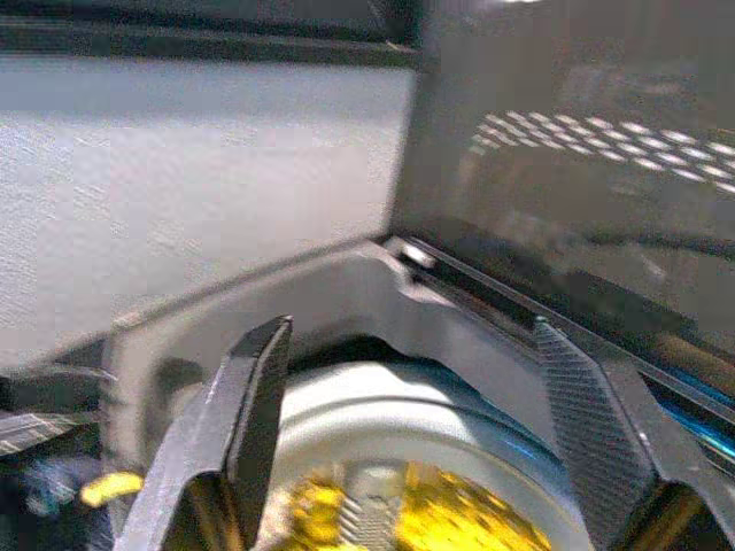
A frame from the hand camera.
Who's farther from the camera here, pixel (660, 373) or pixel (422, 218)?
Pixel (422, 218)
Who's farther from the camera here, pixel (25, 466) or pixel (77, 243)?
Pixel (77, 243)
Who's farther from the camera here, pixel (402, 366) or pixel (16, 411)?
Pixel (402, 366)
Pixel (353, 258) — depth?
17.3 inches
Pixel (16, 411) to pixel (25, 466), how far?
1.7 inches
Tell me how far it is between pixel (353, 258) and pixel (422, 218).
3.0 inches
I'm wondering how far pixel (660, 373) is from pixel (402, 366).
10.0 inches
